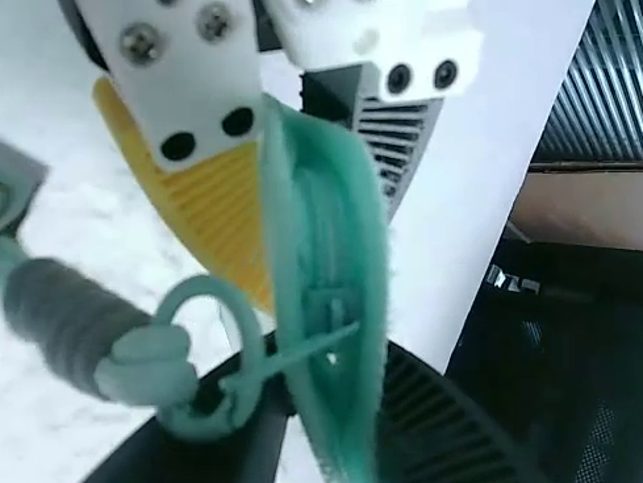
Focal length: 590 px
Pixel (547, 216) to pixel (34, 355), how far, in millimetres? 1173
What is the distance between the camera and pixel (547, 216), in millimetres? 1272
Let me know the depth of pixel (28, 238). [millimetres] 275
